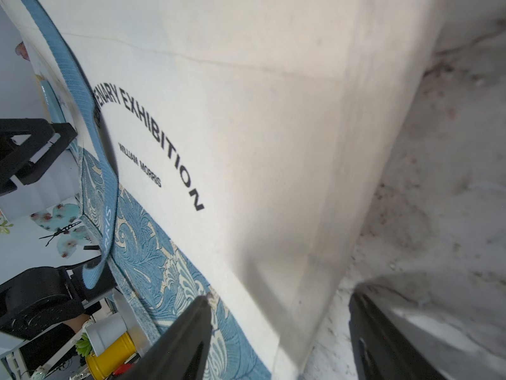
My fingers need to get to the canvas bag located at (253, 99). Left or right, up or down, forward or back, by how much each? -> Left 0.8 centimetres, up 8.1 centimetres, forward 1.0 centimetres.
